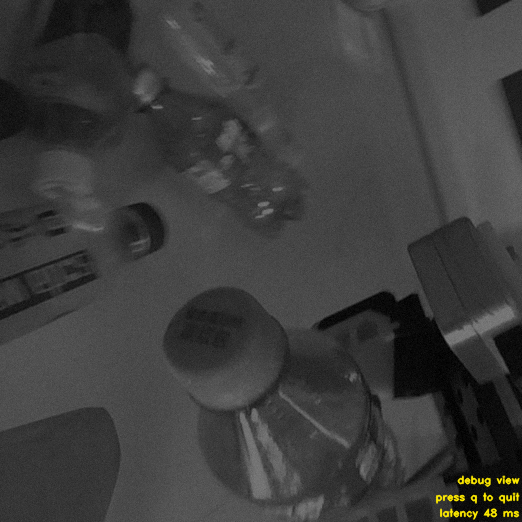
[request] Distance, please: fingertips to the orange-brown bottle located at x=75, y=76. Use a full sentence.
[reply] The distance from the fingertips to the orange-brown bottle located at x=75, y=76 is 10.1 inches.
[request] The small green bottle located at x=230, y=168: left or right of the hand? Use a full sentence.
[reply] The small green bottle located at x=230, y=168 is positioned to the gripper's left.
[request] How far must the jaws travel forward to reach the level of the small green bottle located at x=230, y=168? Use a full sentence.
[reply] The approach depth from the fingertips to the small green bottle located at x=230, y=168 is about 10.8 inches.
